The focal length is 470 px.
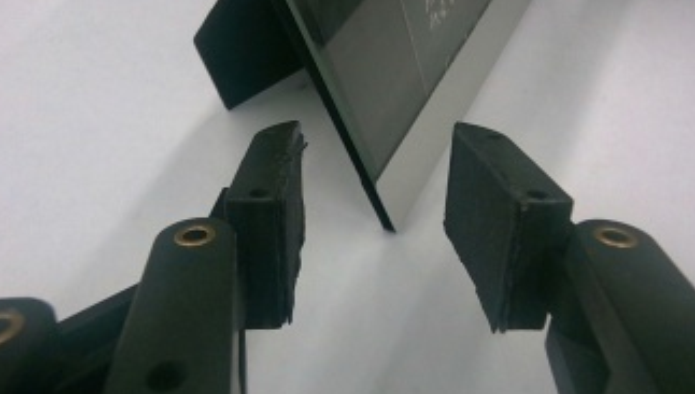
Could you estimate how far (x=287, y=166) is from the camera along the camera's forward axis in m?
0.09

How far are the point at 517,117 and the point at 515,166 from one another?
10.5 cm

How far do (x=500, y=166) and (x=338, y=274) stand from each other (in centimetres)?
8.5

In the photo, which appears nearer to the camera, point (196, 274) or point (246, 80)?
point (196, 274)

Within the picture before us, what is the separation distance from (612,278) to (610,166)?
0.388ft

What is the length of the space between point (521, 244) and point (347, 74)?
0.06 metres

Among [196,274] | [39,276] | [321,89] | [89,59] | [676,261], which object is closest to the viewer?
[196,274]

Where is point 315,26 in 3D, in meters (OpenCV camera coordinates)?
(-0.007, -0.037, 0.102)

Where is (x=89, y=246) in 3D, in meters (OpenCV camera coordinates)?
(-0.099, 0.019, 0.178)

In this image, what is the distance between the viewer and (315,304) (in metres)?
0.16

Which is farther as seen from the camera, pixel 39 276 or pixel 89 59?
pixel 89 59

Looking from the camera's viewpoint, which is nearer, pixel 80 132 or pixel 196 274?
pixel 196 274

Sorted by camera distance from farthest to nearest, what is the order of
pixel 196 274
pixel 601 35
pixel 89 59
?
pixel 89 59 > pixel 601 35 > pixel 196 274

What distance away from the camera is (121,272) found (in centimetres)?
17.1

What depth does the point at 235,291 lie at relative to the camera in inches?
2.65

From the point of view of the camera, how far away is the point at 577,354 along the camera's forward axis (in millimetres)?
75

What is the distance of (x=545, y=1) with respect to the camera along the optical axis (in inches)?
8.39

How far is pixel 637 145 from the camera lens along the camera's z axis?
0.561ft

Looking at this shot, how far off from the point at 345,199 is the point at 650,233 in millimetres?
104

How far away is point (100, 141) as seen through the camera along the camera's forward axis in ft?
0.67

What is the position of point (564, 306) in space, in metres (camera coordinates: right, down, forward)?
(0.037, 0.018, 0.079)

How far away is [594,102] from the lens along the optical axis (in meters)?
0.18

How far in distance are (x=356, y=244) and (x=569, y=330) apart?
0.09 metres
